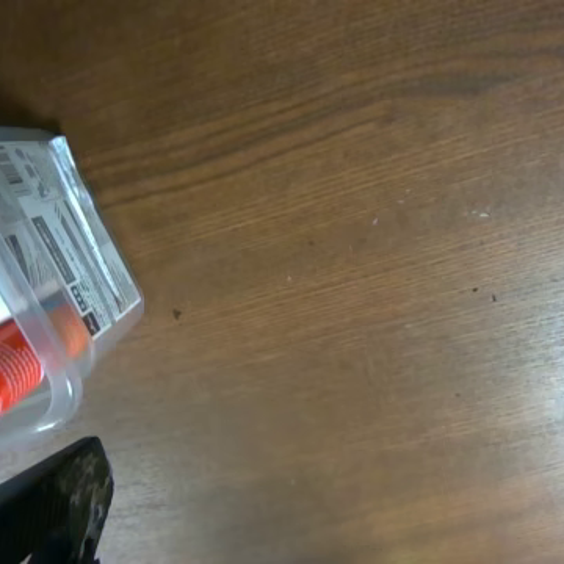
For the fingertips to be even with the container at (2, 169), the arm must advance 12.9 cm.
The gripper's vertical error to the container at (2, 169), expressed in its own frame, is 2.8 cm up.
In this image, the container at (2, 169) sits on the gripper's left.
